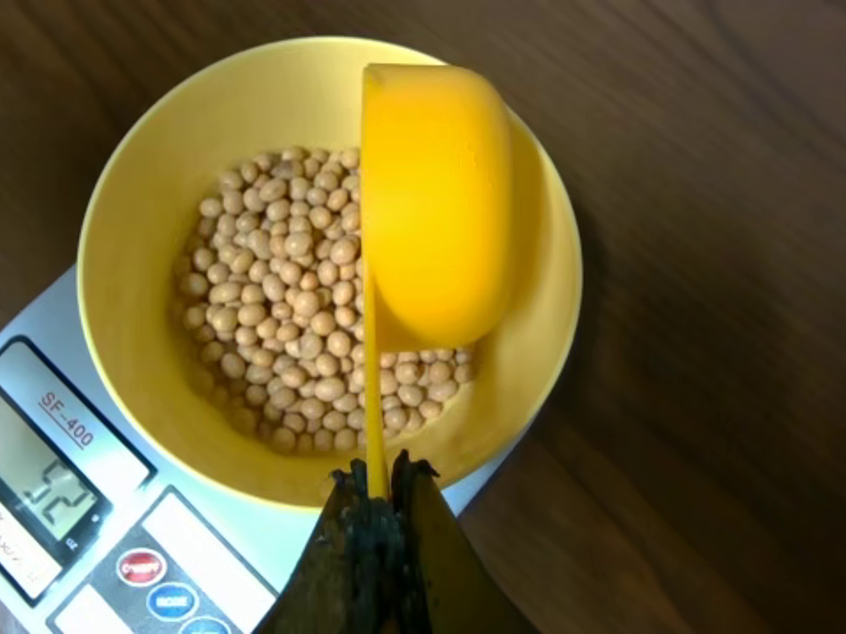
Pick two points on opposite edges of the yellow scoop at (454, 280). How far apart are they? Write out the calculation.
Physical span ≈ 2.8 cm
Edge pixels: (365, 280), (508, 280)
Span in pixels = 508 − 365 = 143 px
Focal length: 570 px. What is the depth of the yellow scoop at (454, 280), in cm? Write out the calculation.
Distance = focal length × physical span ÷ span in pixels = 570 × 2.8 ÷ 143 = 11.2 cm
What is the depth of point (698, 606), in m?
0.195
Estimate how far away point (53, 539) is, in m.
0.177
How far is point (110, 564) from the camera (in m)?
0.175
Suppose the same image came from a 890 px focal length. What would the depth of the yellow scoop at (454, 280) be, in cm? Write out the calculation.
Distance = focal length × physical span ÷ span in pixels = 890 × 2.8 ÷ 143 = 17.4 cm
